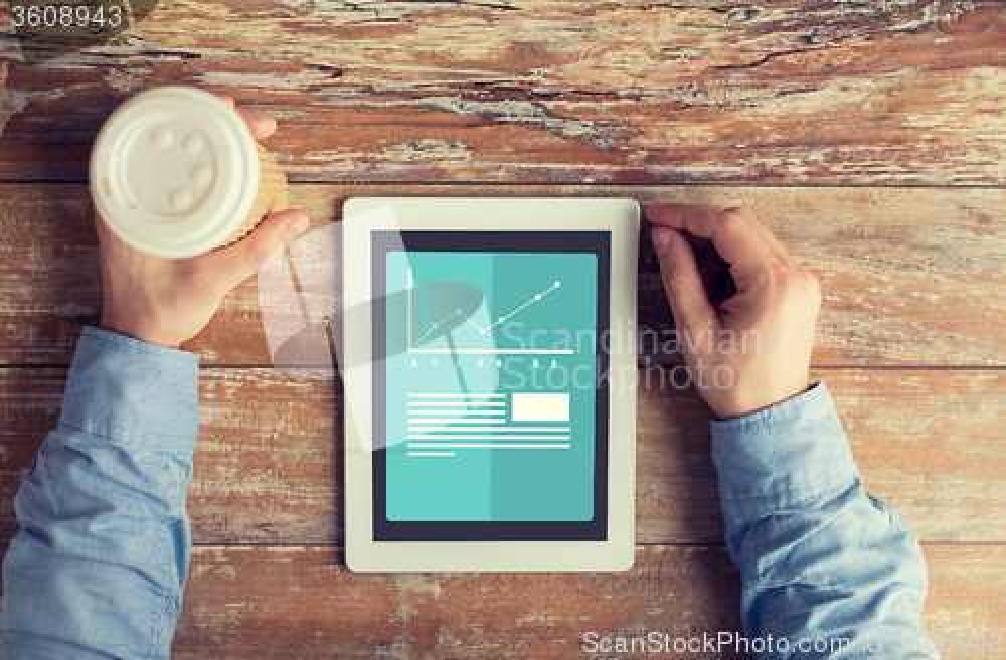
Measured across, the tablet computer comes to 19.4 centimetres.
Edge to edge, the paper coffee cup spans 8.5 centimetres.
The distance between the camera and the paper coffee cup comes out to 35.9 centimetres.
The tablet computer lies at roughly 48.2 centimetres from the camera.
